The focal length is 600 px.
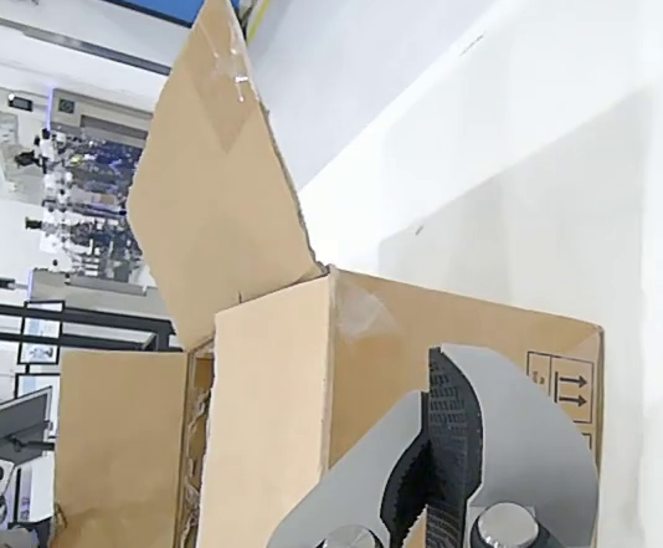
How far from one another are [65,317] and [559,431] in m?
1.41

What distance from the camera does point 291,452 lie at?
236 millimetres

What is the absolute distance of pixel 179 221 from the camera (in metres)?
0.38

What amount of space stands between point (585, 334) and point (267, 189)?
0.553 ft

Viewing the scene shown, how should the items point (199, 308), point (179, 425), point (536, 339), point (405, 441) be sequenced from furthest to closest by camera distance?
point (179, 425) → point (199, 308) → point (536, 339) → point (405, 441)

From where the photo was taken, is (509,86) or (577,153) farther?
(509,86)

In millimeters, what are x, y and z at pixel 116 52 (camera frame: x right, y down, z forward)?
(-1242, -1251, 3988)

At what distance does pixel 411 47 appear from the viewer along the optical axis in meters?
2.06

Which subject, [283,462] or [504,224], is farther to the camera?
[504,224]

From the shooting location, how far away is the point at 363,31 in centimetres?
249.0

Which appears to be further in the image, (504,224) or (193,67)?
(504,224)

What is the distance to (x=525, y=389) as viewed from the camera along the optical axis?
100 millimetres

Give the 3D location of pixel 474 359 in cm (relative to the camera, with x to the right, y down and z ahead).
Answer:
(2.6, 1.6, 11.0)

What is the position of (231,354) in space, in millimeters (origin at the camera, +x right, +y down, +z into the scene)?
(-51, 42, 309)

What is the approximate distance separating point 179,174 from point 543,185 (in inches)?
8.31

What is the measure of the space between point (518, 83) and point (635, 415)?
249 mm

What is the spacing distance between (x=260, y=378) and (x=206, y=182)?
0.11m

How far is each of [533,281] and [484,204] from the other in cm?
8.8

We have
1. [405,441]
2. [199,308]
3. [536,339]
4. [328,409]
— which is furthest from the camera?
[199,308]

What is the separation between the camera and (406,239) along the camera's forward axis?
1.786ft

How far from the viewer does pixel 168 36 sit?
4.15 metres

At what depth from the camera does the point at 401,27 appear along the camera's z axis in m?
2.14

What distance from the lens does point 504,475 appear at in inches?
3.43
